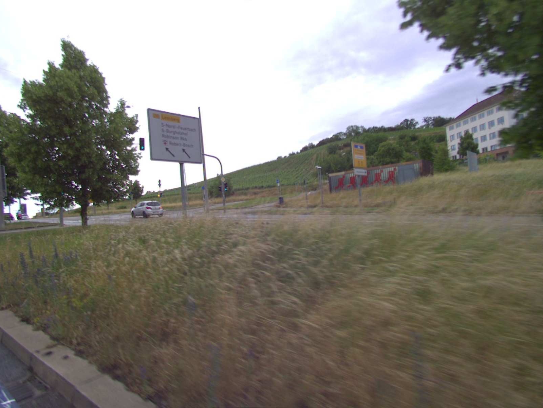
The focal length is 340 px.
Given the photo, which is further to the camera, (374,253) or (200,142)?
(200,142)

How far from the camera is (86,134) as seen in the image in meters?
14.6

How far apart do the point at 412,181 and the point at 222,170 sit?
19347 mm

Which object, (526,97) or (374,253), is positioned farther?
(526,97)

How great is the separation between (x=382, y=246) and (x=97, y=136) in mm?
14121

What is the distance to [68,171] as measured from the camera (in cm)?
1341

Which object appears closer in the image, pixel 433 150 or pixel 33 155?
pixel 33 155

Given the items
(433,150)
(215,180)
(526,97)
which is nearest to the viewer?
(526,97)

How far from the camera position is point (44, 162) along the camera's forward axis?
1326 centimetres

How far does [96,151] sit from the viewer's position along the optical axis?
14.3m

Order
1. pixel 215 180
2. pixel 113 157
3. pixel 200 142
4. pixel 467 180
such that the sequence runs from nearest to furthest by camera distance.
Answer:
pixel 200 142 < pixel 113 157 < pixel 467 180 < pixel 215 180

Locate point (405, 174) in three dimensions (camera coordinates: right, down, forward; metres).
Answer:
(15.98, -3.47, 41.83)

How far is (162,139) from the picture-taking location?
11.9 meters

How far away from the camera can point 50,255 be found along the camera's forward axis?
24.6 feet

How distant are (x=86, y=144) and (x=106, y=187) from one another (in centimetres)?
202

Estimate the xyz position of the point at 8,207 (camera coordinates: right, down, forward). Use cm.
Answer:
(-2111, 24, 2588)

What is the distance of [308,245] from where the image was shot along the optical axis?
215 inches

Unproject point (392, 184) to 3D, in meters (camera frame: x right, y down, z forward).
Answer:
(12.48, -1.95, 35.93)

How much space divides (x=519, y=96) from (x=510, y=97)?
16 cm

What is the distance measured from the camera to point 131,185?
15713 millimetres

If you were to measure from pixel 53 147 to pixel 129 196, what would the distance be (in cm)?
376

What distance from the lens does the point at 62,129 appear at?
13081 mm

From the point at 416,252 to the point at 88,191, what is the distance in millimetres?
14113
